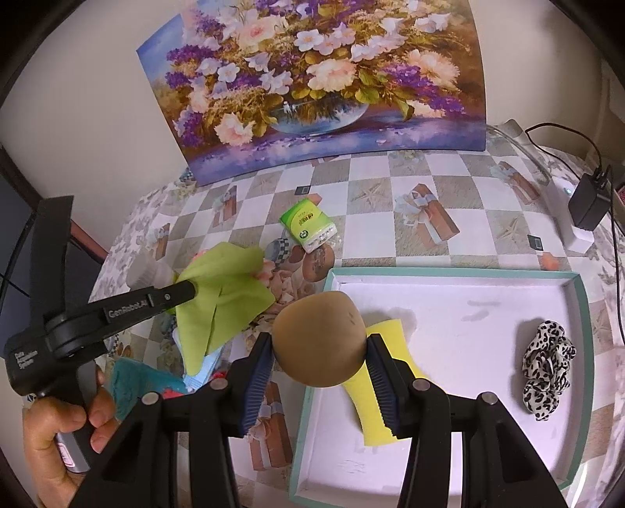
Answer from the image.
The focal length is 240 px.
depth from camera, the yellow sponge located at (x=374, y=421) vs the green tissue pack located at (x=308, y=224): closer
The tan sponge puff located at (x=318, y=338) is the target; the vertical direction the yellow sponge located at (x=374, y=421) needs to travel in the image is up.
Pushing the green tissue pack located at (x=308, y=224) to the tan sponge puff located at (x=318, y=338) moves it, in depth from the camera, closer
